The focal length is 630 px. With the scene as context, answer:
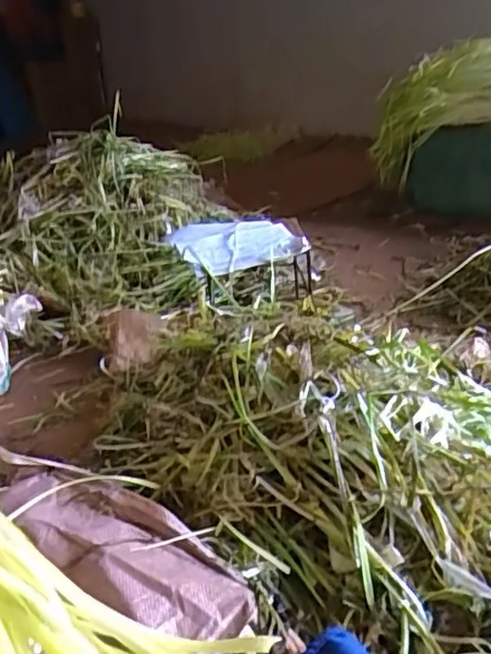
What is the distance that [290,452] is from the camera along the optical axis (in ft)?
2.862

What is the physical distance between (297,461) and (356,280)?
0.972 meters

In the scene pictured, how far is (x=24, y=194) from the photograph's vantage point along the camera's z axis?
1816 millimetres

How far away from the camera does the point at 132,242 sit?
1.739 m

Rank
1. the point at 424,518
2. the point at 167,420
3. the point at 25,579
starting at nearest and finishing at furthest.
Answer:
1. the point at 25,579
2. the point at 424,518
3. the point at 167,420

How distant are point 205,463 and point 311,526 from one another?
0.173 metres

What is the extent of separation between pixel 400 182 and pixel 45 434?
5.209 ft

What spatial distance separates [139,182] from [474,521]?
1.317 m

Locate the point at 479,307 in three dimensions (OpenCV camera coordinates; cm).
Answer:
(53.4, -4.5, 145.6)

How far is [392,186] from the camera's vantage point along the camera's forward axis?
2306mm

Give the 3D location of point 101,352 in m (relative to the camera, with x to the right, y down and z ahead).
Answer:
(-0.328, 0.058, 1.422)

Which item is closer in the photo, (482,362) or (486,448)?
(486,448)

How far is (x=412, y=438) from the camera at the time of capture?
2.874ft

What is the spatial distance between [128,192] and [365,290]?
709mm

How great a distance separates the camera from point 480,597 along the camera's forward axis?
2.428 feet

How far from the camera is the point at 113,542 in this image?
2.424 ft

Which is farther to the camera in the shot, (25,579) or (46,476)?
(46,476)

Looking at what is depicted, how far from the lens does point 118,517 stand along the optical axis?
0.792 meters

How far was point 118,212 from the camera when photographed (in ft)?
5.518

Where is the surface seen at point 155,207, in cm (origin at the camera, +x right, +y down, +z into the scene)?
(-25.0, -33.1, 174.3)

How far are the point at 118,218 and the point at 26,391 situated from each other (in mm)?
573

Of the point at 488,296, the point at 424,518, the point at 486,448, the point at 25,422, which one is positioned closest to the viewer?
the point at 424,518

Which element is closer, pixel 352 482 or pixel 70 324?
pixel 352 482
